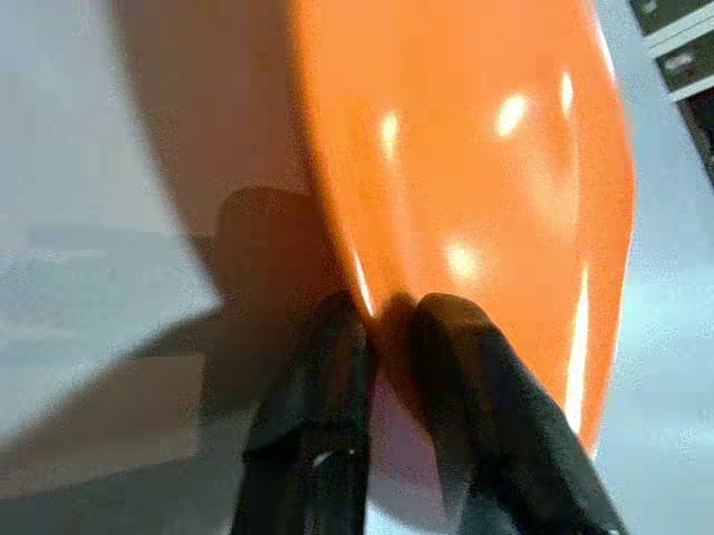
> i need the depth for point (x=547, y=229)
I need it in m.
Approximately 0.166 metres.
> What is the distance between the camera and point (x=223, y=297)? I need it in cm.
I'd estimate 8.9 centimetres.
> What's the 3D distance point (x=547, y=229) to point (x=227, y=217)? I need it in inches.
Estimated: 4.8 inches.
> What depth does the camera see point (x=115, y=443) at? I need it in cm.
Estimated at 7.3 centimetres.
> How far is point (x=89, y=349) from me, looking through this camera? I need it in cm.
Around 7.4 centimetres.
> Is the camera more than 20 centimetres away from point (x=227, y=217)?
No
